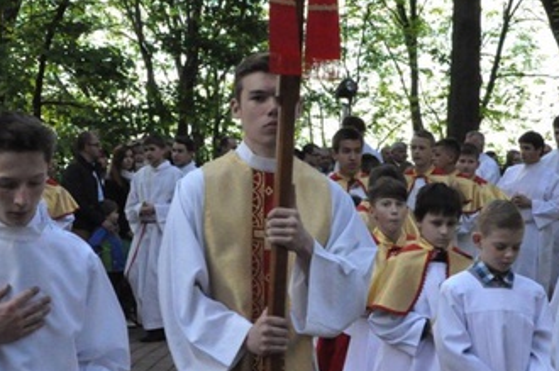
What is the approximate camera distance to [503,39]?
46342mm

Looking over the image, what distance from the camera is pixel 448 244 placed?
9086 mm

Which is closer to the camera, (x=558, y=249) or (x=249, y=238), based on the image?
(x=249, y=238)

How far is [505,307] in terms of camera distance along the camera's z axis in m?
8.04

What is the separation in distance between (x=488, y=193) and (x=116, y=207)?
5001 millimetres

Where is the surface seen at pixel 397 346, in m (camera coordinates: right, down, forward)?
(0.60, 0.82, 8.93)

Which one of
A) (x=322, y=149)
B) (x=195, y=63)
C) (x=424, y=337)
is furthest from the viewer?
(x=195, y=63)

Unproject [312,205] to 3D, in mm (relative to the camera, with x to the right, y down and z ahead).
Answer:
(119, 73, 6308)

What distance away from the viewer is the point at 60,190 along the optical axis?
427 inches

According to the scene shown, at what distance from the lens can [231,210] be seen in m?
6.27

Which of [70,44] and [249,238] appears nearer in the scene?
[249,238]

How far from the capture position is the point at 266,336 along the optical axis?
226 inches

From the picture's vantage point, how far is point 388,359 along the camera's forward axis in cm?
900

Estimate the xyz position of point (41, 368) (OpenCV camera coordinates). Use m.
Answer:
(-0.69, 0.53, 5.06)

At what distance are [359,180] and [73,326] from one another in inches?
387

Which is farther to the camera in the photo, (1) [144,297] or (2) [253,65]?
(1) [144,297]

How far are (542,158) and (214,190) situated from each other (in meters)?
13.7

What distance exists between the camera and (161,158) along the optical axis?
1893 cm

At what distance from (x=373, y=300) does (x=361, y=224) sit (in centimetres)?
275

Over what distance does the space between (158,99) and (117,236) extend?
8552 millimetres

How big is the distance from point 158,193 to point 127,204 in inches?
22.5

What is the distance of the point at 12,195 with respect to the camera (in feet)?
16.5

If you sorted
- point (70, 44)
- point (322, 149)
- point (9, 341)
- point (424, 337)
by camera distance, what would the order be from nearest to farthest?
point (9, 341) → point (424, 337) → point (322, 149) → point (70, 44)
